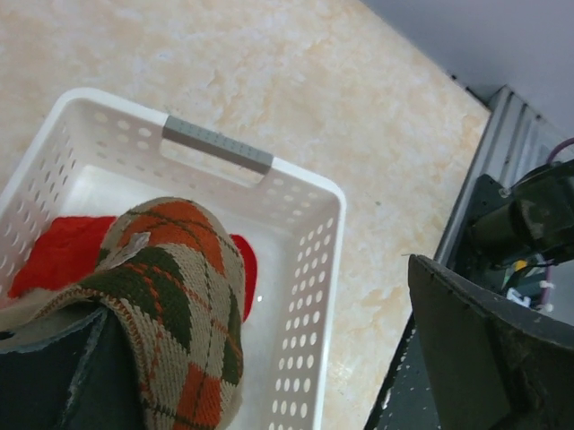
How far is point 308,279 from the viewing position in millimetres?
301

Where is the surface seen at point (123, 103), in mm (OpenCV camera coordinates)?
(-110, -75, 261)

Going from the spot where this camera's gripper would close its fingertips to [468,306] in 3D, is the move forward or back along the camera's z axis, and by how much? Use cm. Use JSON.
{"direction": "back", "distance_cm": 5.4}

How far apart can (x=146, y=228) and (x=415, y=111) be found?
454mm

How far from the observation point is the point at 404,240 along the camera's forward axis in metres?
0.418

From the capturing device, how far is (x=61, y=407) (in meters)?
0.073

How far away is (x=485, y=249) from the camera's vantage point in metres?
0.425

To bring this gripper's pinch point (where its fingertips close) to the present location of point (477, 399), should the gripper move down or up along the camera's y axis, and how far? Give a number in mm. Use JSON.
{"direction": "down", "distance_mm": 25}

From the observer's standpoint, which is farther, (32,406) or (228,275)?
(228,275)

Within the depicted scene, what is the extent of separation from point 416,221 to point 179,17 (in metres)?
0.344

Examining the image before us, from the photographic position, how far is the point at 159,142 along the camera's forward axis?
28.1 centimetres

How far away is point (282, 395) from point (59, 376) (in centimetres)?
22.9

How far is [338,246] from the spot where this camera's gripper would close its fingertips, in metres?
0.137

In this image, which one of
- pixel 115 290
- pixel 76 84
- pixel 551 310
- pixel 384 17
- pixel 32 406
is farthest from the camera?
pixel 384 17

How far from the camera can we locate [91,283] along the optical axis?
0.099 metres

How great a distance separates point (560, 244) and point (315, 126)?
26.5cm

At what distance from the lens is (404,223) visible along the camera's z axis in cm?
42.7

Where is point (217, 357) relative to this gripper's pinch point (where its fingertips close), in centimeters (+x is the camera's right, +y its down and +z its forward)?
(-2.5, 2.6, -2.6)

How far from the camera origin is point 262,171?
0.292 m

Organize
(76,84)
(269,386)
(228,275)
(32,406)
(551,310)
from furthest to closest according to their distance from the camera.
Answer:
(551,310) > (76,84) > (269,386) > (228,275) > (32,406)

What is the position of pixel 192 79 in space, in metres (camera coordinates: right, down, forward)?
(-0.096, -0.138, 0.394)

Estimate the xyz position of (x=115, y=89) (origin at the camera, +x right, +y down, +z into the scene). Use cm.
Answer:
(-15.8, -11.6, 35.7)

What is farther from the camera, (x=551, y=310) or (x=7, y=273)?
(x=551, y=310)

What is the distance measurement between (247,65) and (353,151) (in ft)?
0.499

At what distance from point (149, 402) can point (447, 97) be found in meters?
0.570

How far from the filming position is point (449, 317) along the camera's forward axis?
108 millimetres
